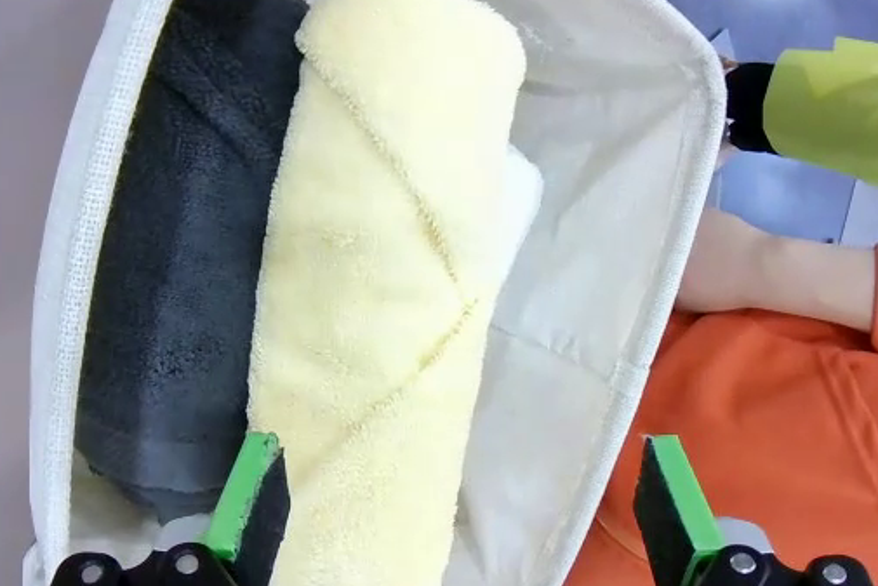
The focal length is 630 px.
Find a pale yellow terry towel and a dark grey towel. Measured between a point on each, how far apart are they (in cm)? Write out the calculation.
Pale yellow terry towel: pixel (379, 280), depth ≈ 18.4 cm
Dark grey towel: pixel (171, 322), depth ≈ 19.6 cm
Difference in the image plane ≈ 7.6 cm
Depth difference = 19.6 - 18.4 = 1.2 cm
Straight-line distance = √(difference in the image plane² + depth difference²) = √(7.6² + 1.2²) = 7.7 cm
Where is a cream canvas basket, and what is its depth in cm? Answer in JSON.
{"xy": [619, 110], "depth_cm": 27.3}
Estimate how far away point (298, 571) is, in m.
0.193
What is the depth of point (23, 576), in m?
0.241
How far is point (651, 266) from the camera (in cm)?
26.7
